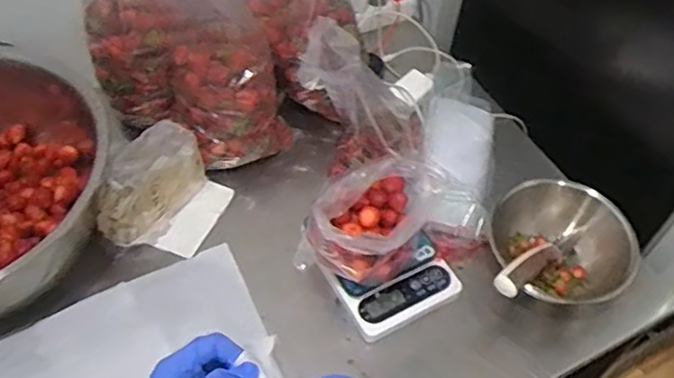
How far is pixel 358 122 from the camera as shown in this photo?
84.3 centimetres

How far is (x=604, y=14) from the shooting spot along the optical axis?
0.991 meters

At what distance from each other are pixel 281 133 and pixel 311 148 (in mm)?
56

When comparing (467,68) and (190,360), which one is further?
(467,68)

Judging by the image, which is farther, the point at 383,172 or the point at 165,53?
the point at 165,53

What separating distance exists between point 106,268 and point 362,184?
0.326 m

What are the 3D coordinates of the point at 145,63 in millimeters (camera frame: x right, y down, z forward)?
(-236, -155, 804)

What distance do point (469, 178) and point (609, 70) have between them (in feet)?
1.123

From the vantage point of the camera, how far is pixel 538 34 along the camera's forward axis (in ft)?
3.406

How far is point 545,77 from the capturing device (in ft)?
3.487

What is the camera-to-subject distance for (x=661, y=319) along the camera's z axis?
3.943 ft

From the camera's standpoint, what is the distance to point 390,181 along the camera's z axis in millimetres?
749

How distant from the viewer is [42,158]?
2.763 feet

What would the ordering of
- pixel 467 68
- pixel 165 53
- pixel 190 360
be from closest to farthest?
pixel 190 360 → pixel 165 53 → pixel 467 68

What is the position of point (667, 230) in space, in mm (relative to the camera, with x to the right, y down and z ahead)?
(443, 56, 876)

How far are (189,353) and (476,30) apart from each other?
81.9 cm

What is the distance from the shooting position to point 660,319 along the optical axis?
119.8cm

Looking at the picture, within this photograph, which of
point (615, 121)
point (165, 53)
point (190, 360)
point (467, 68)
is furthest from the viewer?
point (615, 121)

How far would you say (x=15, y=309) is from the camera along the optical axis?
0.719 m

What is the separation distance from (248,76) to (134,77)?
0.155 metres

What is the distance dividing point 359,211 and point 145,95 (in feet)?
1.060

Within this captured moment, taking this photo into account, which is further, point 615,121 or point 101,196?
point 615,121

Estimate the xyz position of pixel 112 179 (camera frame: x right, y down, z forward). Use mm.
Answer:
(-250, -11, 727)
